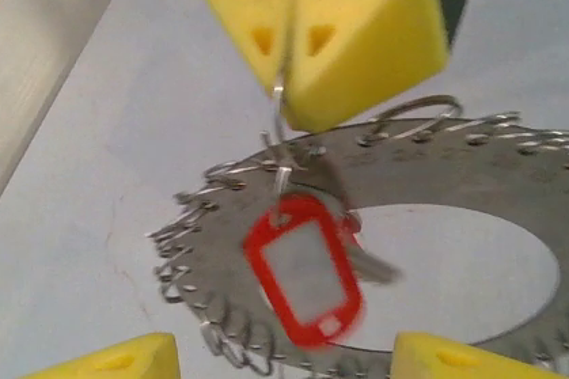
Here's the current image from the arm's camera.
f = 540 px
What's the hand-relative offset to the red plastic key tag? No need to be exact.
0 centimetres right; 0 centimetres up; 3 centimetres forward.
